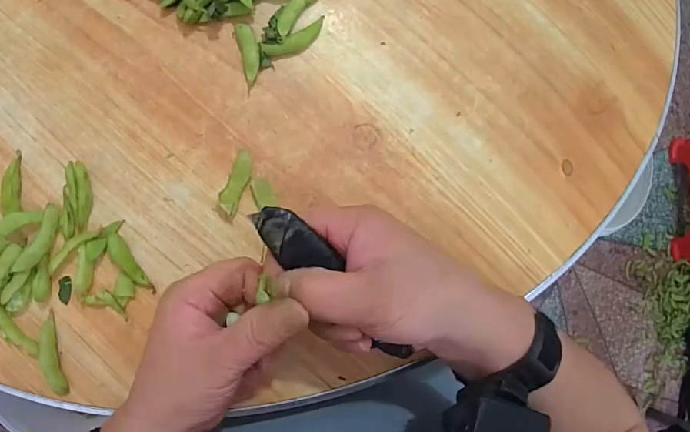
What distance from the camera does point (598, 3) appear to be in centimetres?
36.4

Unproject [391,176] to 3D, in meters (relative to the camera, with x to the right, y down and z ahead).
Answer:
(0.032, -0.027, 0.319)

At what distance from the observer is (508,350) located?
24.2cm

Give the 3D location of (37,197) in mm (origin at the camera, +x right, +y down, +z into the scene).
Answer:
(-214, -14, 280)

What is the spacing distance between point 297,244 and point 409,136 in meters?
0.13

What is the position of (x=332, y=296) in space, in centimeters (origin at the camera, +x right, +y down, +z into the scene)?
(-0.5, 3.6, 21.2)

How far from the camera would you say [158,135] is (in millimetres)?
295

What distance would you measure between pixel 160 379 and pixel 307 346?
110mm

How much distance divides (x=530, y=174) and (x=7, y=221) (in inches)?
14.84

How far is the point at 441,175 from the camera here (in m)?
0.33

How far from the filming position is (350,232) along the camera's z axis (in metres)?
0.23

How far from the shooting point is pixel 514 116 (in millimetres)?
338

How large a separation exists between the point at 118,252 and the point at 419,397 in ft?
0.81

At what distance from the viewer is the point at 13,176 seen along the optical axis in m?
0.27

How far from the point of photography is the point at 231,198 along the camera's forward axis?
0.971ft

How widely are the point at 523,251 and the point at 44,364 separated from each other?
0.35 meters

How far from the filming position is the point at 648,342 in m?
1.18
